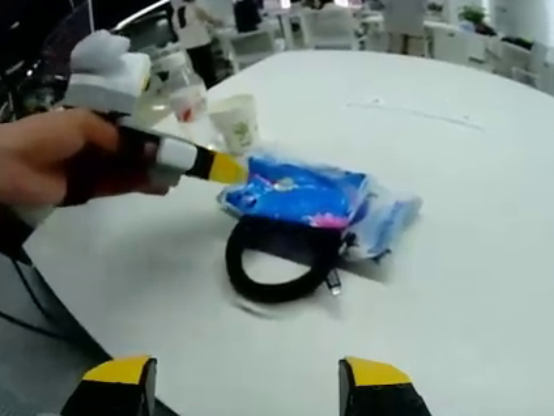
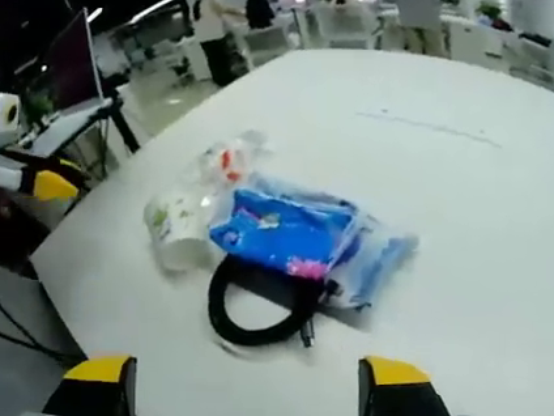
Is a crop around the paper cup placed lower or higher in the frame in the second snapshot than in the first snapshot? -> lower
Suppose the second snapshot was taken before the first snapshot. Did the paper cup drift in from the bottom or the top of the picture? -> the bottom
